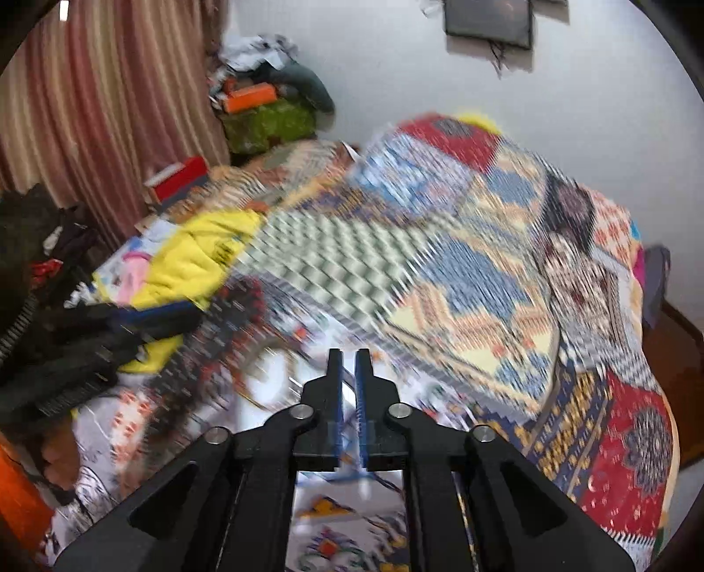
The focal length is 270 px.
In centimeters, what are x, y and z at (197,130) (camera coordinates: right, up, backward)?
(-91.4, 100.9, -130.2)

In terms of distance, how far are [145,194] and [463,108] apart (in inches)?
72.08

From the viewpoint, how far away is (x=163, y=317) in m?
0.129

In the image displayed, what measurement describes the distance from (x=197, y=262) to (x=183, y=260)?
0.031m

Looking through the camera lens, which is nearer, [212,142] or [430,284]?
[430,284]

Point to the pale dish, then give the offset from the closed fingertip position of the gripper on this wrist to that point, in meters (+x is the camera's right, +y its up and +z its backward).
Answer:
(268, 378), offset (-0.061, -0.033, -0.076)

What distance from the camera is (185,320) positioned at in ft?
0.454

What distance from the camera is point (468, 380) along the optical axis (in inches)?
7.86

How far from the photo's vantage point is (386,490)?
16.1 cm

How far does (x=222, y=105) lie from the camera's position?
1.191 m

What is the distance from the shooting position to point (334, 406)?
0.275 ft

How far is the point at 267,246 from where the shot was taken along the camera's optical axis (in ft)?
1.220

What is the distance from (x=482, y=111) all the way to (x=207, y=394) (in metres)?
1.437

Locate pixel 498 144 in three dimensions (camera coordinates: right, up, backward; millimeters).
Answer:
(387, 367, -527)

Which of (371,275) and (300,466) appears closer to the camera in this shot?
(300,466)

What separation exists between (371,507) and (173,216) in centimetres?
89.2

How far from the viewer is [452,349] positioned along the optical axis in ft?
0.712

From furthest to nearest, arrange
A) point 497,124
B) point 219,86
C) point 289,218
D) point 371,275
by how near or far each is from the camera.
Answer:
1. point 219,86
2. point 497,124
3. point 289,218
4. point 371,275
